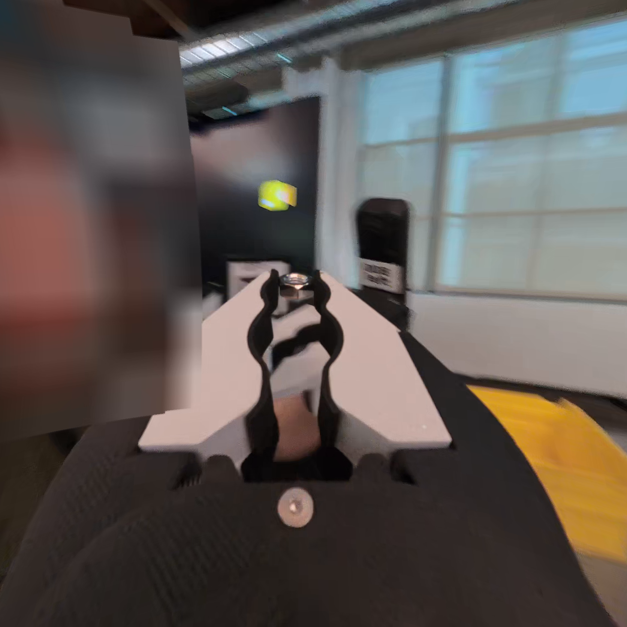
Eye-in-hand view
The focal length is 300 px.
Q: Can you tell me whether the spot at column 381, row 111 or the spot at column 343, row 15 is closer to the camera?
A: The spot at column 343, row 15
Q: At what distance from the camera does the spot at column 443, row 2 appear (centimeters)?
A: Roughly 183 cm
Q: How far off is the spot at column 382, row 52 from whoever took this picture (centimeters)?
A: Roughly 253 cm
Q: Between the spot at column 342, row 120 and the spot at column 287, row 27, what's closest to the camera?
A: The spot at column 287, row 27
Q: Please tell me the depth of the spot at column 564, row 21 as seen from the camera. (Unit: centimeters)
A: Roughly 217 cm
